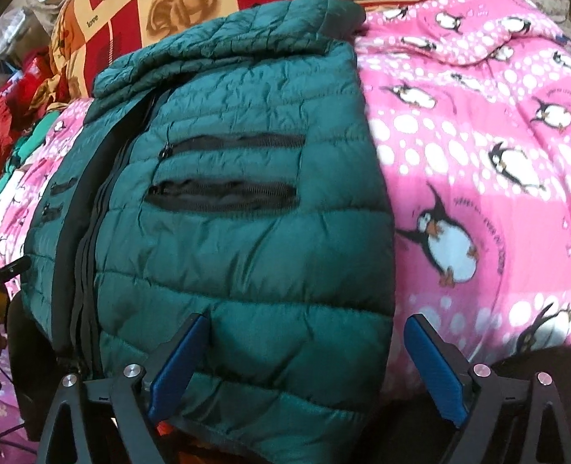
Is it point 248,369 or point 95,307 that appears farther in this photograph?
point 95,307

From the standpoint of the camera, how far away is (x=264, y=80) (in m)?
0.199

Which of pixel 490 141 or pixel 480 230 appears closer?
pixel 480 230

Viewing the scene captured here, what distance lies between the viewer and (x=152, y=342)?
127 millimetres

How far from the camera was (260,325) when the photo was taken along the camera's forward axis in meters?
0.107

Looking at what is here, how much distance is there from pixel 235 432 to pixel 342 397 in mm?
58

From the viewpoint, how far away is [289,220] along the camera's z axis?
123 millimetres

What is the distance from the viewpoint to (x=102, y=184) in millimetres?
195

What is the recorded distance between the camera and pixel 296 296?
0.107 meters

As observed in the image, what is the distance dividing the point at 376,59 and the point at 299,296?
0.281 metres

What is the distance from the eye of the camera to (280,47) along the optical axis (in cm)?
21.7

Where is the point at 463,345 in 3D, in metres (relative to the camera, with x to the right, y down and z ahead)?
(0.098, 0.062, 0.106)

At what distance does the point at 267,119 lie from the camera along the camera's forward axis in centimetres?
16.7

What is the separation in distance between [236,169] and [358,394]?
5.35 inches

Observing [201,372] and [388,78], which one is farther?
[388,78]

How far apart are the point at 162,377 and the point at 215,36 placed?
0.335 meters

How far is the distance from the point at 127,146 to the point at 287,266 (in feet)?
0.683

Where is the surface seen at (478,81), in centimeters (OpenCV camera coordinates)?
(23.2, -19.2, 20.5)

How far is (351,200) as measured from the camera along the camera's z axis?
12.0cm

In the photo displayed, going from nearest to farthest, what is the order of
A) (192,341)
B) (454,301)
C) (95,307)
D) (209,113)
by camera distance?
1. (192,341)
2. (454,301)
3. (95,307)
4. (209,113)

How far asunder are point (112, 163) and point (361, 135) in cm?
23.2

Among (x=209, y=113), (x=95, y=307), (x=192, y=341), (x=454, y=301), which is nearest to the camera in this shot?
(x=192, y=341)

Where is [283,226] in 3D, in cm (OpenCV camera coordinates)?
(-0.1, -0.3, 12.2)
